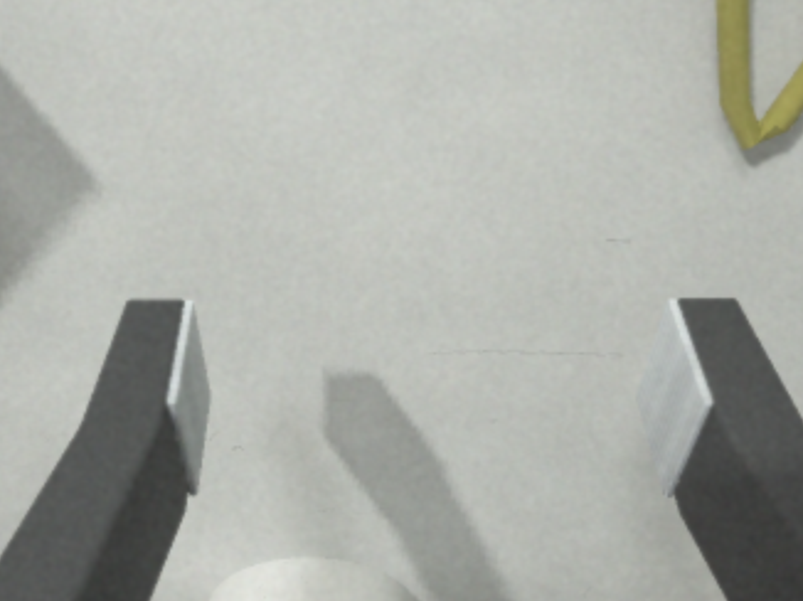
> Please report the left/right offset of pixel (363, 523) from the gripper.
left: 0.006 m
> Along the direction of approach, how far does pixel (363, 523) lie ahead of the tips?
0.024 m
